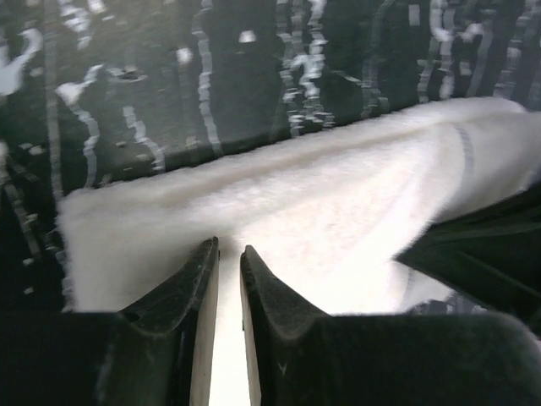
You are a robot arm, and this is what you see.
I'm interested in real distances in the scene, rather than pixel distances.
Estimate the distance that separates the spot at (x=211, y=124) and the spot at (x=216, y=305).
8.0 centimetres.
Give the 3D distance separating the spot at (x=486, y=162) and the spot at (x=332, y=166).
12.5 centimetres.
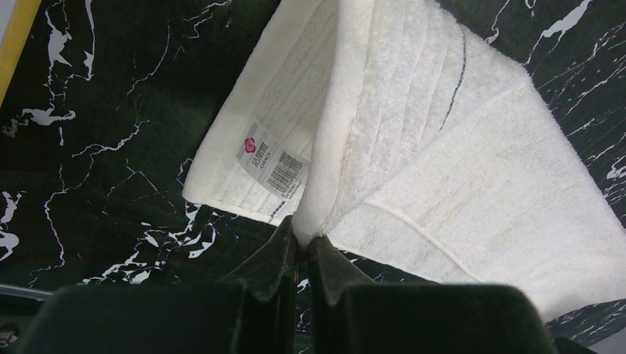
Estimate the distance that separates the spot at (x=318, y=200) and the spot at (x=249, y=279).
6.9 centimetres.
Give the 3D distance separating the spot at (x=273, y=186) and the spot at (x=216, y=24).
10.2 centimetres.
